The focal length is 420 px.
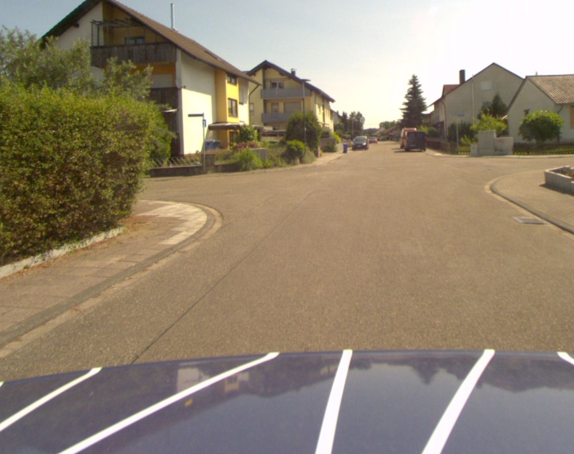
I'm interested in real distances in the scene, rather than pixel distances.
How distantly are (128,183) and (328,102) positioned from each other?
175 ft

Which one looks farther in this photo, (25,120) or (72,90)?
(72,90)

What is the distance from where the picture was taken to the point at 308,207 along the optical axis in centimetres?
1036

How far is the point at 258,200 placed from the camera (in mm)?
12294

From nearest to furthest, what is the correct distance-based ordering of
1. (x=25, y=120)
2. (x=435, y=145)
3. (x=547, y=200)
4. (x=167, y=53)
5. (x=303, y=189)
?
(x=25, y=120) → (x=547, y=200) → (x=303, y=189) → (x=167, y=53) → (x=435, y=145)

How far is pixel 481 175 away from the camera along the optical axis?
14987 mm

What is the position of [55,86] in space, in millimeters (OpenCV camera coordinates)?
(-4166, -2610, 8002)

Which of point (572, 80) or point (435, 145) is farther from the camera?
point (435, 145)

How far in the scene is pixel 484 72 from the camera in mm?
46596

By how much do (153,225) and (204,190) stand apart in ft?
21.1

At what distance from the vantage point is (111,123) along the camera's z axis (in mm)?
7007

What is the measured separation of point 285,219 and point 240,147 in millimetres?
18364

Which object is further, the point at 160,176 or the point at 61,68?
the point at 160,176

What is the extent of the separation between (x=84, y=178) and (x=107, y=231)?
50.4 inches

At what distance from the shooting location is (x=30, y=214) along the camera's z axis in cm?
579

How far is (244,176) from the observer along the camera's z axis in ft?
67.9

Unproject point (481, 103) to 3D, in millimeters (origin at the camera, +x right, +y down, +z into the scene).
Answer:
(24382, -15070, 47482)

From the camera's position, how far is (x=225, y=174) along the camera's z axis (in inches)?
868

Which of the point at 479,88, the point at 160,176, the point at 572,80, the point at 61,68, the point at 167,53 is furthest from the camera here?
the point at 479,88

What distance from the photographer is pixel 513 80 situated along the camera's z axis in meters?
45.9

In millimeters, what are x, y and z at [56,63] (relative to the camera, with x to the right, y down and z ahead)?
(-4077, -2980, 7801)

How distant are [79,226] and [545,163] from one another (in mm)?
19252

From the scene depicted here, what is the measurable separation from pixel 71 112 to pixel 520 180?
12363mm
